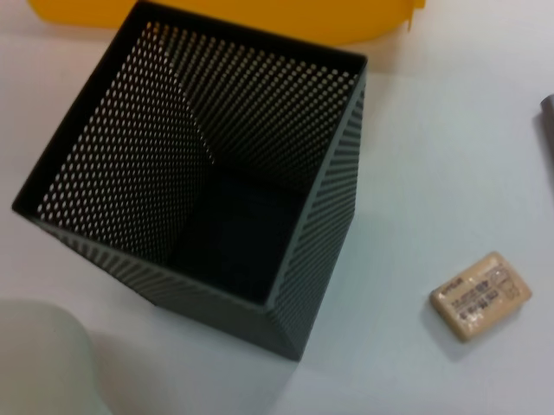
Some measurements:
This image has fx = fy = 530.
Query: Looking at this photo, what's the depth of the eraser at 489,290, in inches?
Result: Around 8 in.
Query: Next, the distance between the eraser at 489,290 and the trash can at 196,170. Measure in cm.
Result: roughly 13 cm
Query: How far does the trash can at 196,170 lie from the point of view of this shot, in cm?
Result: It's about 23 cm away.
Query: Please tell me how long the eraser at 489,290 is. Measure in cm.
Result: I make the eraser at 489,290 about 3 cm.
